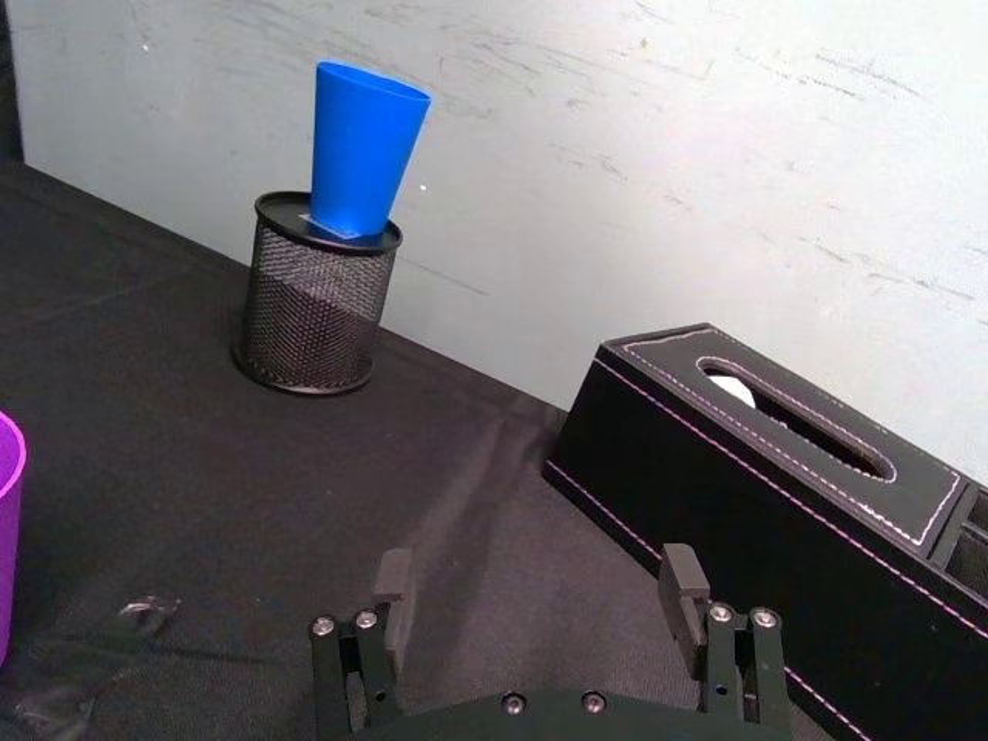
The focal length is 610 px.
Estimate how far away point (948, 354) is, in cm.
56.7
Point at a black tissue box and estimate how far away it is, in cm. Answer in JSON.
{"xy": [818, 517], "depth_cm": 25.5}
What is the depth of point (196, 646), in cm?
21.4
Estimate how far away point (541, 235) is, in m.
0.662
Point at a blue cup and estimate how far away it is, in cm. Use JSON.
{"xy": [368, 115], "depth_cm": 31.0}
